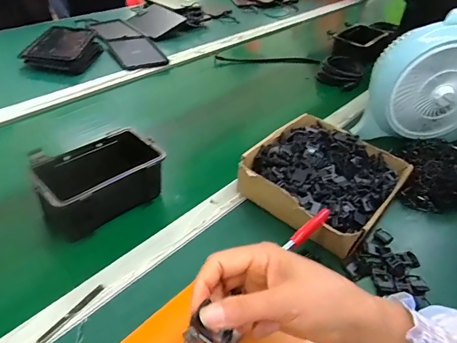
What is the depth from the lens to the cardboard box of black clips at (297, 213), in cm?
63.0
